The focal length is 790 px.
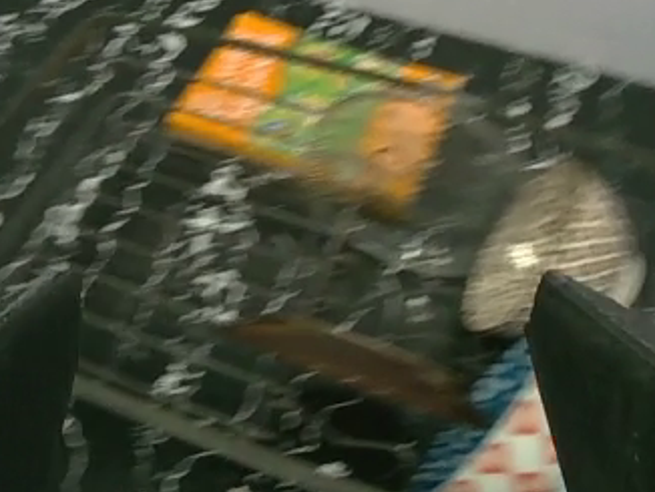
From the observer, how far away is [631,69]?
0.676 metres

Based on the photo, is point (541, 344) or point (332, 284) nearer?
point (541, 344)

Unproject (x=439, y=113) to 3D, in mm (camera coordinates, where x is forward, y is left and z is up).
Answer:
(622, -88, 106)

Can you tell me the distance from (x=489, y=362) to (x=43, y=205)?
34.3 cm

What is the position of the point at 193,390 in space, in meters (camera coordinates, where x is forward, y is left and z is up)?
(0.507, 0.085, -0.091)

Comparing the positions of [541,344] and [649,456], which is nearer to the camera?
[649,456]

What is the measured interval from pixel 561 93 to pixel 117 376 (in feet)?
1.402

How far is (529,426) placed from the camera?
0.363m

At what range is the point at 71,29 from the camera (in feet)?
2.290

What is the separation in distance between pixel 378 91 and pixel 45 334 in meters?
0.529

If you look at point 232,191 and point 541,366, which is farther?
point 232,191

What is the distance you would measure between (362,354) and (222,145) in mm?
289

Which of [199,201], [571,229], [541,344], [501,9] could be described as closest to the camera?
[541,344]

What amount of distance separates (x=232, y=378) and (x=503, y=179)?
0.853 feet

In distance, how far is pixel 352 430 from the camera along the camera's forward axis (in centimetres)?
49.6

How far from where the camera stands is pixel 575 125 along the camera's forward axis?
0.646m

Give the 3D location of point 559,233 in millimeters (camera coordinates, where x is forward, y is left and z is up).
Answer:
(435, -127, 7)

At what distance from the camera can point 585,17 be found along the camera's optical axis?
2.133 feet

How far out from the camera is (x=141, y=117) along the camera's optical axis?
0.638 m

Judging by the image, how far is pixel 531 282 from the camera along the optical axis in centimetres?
45.3

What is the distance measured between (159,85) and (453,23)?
0.268 meters

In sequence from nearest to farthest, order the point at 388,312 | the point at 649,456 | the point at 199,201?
the point at 649,456
the point at 388,312
the point at 199,201

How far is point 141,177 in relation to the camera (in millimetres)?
604
